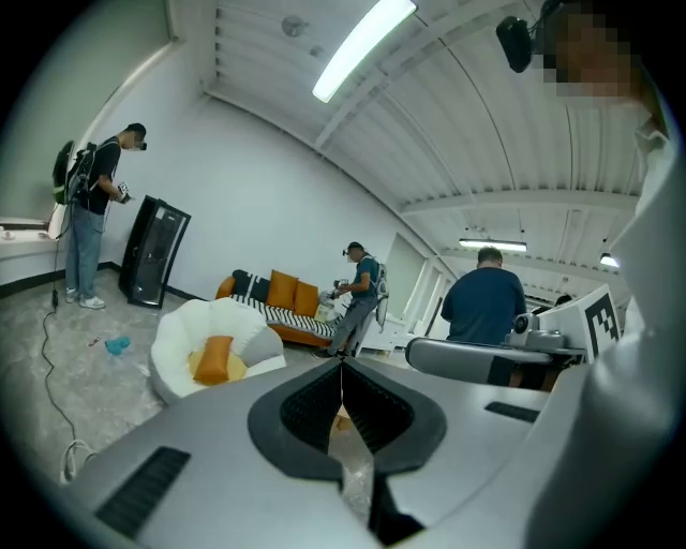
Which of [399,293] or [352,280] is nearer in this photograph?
[352,280]

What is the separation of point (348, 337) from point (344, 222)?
6.036 feet

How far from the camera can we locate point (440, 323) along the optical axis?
189.29 inches

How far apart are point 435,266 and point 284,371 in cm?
488.2

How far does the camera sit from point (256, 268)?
209.6 cm

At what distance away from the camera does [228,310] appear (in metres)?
1.070

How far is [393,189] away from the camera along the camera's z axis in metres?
2.599

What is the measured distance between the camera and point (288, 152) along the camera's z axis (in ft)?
6.565

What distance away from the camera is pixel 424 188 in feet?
7.297

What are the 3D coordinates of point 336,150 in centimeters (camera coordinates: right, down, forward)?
(-10.7, -193.2, 213.5)

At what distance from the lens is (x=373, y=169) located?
2.334m

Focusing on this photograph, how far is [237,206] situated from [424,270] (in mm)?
4299

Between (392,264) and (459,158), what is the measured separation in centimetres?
228.8

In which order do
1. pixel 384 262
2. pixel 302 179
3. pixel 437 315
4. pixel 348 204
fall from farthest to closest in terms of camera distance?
1. pixel 437 315
2. pixel 384 262
3. pixel 348 204
4. pixel 302 179

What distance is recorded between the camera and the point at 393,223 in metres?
3.164

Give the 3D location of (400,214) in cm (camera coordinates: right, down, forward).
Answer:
(112.3, -118.2, 295.3)

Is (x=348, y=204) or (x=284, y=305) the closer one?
(x=284, y=305)

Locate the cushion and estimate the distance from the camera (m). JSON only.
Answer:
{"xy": [213, 359], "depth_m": 0.739}
